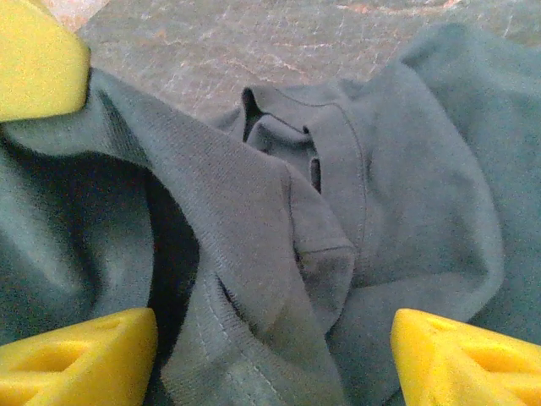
Which one is deeper in the image, point [40, 94] or the t-shirt at [406, 194]?
A: point [40, 94]
B: the t-shirt at [406, 194]
B
does point [483, 281] sit closer to the lens than point [221, 178] does
A: No
B: Yes
A
Along the viewing direction, how far away is point [336, 341]?
A: 153 mm
B: 70 mm
A
Checking: how far is point [236, 175] from my camera right now?
A: 88 mm
B: 55 mm
A
what is distance between point [475, 306] and the t-shirt at [406, 194]
A: 62 mm
B: 92 mm
C: 137 mm
A
Distance of point [221, 178] relative to point [483, 281]?
A: 117 mm
B: 71 mm
A
